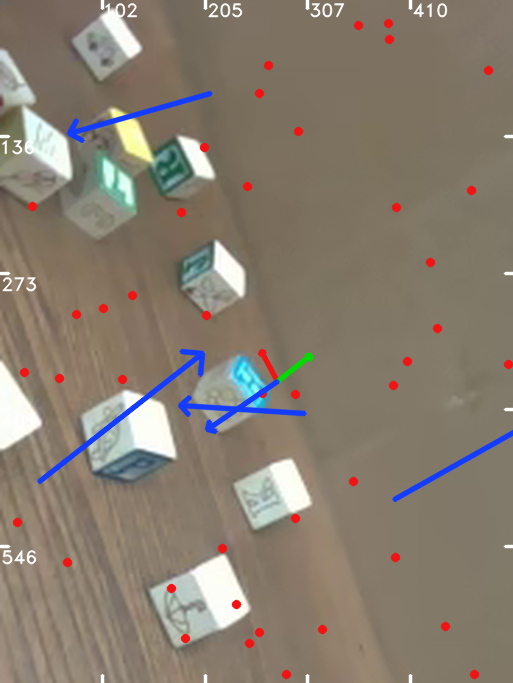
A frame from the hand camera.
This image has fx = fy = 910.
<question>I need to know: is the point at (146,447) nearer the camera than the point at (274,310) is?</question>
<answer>Yes</answer>
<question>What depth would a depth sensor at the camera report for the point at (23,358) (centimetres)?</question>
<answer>42</answer>
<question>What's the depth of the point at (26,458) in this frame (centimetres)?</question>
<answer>39</answer>
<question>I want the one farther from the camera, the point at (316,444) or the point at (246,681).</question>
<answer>point at (316,444)</answer>
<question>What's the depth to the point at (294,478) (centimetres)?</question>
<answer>52</answer>
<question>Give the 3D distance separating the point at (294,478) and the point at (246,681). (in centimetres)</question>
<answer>13</answer>
